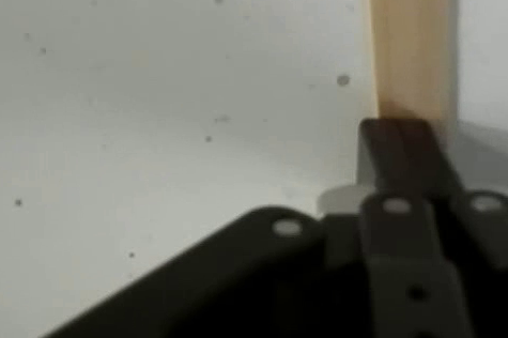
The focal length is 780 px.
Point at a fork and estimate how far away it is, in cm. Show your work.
Position in the image: (411, 13)
Endpoints: (368, 27), (457, 27)
Size in the image = 457 - 368 = 89 px
Real size: about 1.9 cm
Distance from the camera = focal length * real size / size in the image = 780 * 1.9 / 89 = 16.7 cm
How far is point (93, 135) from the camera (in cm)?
16.8
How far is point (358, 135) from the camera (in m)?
0.17
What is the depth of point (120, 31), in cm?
15.9
